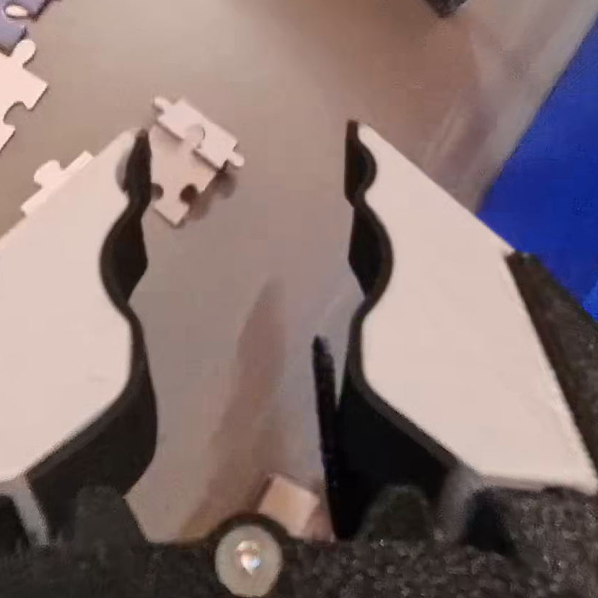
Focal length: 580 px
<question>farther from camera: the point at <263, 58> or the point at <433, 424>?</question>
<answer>the point at <263, 58></answer>
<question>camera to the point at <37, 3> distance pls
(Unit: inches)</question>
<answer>~7.4 inches</answer>
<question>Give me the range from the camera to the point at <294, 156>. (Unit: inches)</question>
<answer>~8.8 inches</answer>
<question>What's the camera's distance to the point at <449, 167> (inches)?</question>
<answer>~9.6 inches</answer>
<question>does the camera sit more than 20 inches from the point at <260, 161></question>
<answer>no</answer>
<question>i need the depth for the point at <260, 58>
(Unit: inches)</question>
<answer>~8.5 inches</answer>
